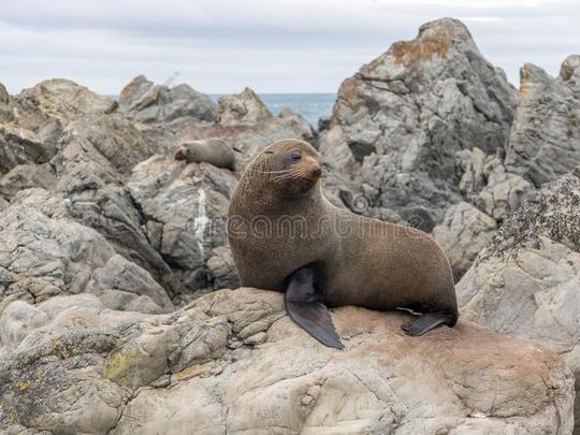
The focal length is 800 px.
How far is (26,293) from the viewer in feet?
34.6

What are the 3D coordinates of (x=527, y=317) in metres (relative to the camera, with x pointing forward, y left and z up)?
(8.16, -2.44, -1.02)

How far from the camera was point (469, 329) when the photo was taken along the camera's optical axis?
7032mm

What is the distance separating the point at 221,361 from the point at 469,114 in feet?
70.4

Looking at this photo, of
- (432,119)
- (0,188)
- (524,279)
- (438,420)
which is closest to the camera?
(438,420)

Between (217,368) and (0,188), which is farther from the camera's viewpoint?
(0,188)

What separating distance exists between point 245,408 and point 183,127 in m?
25.6

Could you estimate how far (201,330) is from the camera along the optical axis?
6.11 m

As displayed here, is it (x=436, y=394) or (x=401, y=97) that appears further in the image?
(x=401, y=97)

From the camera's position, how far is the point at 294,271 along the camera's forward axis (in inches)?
272

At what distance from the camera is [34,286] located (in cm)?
1068

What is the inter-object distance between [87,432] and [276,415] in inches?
50.4

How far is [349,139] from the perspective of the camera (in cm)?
2761

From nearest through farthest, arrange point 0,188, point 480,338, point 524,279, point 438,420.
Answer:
point 438,420 → point 480,338 → point 524,279 → point 0,188

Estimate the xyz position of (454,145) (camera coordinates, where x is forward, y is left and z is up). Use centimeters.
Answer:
(2536, -525, 229)

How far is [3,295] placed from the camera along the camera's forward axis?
10.5 m

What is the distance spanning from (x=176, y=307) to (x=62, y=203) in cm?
306

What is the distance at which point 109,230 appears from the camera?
657 inches

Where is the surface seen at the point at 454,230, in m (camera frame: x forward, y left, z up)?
(18.06, -3.74, -0.29)

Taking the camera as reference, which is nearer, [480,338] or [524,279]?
[480,338]

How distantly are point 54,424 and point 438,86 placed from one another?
2315 centimetres

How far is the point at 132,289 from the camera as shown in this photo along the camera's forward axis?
41.8ft

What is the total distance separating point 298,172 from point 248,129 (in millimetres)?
18252
